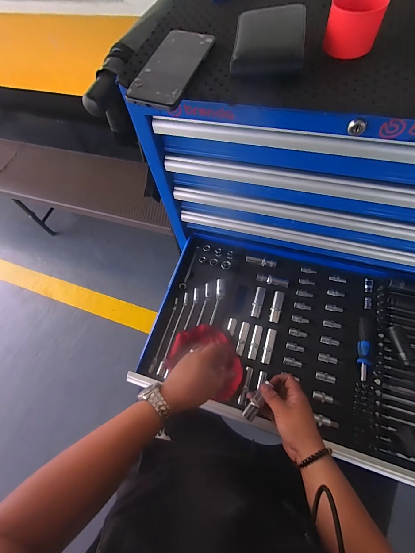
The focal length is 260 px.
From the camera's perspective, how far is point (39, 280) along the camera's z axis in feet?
4.686

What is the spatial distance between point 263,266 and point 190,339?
10.20 inches

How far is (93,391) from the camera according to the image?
119.7 centimetres

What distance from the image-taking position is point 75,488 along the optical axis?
337mm

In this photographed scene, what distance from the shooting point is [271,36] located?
33.2 centimetres

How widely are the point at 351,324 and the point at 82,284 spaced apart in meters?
1.281

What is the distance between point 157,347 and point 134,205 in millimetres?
823

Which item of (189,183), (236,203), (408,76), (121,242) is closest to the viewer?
(408,76)

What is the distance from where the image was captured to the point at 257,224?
2.408 feet

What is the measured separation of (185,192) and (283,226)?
0.302 metres

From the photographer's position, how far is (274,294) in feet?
2.074

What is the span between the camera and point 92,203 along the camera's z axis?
1160mm

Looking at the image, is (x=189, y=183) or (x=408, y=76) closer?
(x=408, y=76)

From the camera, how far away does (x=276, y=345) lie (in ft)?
1.913

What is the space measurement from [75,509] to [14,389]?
121.5 cm

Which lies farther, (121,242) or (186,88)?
(121,242)

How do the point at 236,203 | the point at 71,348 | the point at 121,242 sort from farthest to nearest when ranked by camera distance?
the point at 121,242 > the point at 71,348 > the point at 236,203

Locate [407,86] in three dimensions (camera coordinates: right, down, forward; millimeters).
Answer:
(241, -230, 314)

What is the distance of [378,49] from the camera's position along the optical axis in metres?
0.344

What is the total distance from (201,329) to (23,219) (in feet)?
5.133

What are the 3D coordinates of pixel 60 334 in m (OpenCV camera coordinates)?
(-0.730, 0.289, 1.292)

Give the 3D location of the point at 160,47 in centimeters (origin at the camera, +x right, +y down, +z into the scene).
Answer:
(-7.1, -34.5, 39.2)

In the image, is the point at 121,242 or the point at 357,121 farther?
the point at 121,242
